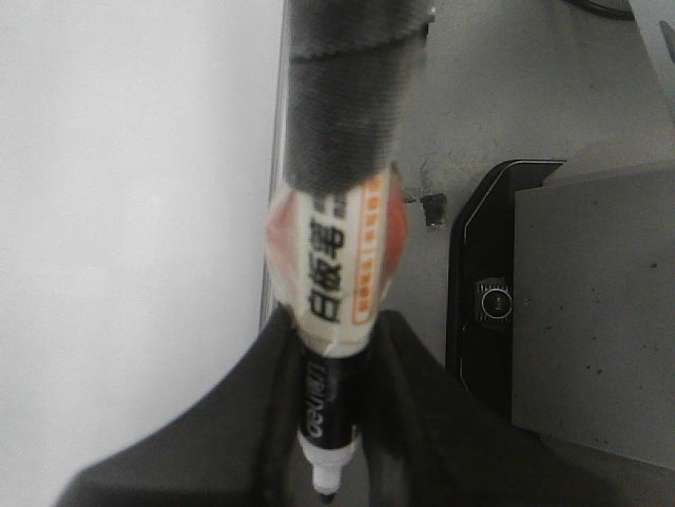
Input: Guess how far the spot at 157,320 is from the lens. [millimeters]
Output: Maybe 337 millimeters.
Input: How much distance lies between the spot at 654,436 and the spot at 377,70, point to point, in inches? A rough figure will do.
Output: I'd say 21 inches.
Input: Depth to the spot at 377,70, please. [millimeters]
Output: 79 millimeters from the camera.
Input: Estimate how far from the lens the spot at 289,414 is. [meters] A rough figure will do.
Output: Estimated at 0.09 meters.
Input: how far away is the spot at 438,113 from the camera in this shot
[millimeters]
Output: Approximately 1225 millimeters.
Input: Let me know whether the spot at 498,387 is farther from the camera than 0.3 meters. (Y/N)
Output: Y
